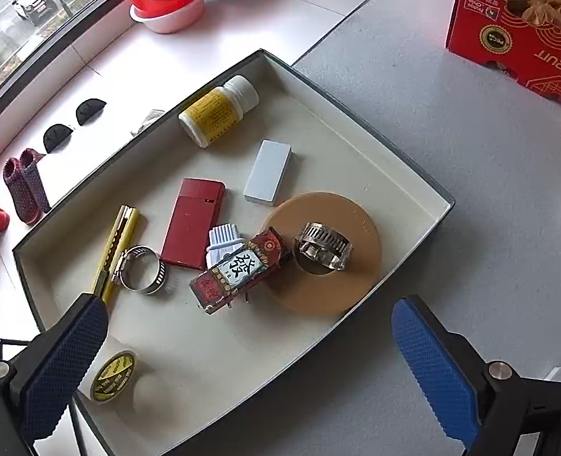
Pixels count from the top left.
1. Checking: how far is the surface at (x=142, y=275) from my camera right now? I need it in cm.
24.9 centimeters
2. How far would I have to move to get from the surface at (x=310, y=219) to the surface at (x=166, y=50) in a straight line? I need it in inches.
46.9 inches
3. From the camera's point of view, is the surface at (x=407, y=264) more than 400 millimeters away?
No
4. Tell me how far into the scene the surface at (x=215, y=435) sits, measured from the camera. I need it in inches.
8.3 inches
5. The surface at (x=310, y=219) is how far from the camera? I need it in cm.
23.3 centimeters
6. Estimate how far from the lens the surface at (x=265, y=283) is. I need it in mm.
224 millimeters
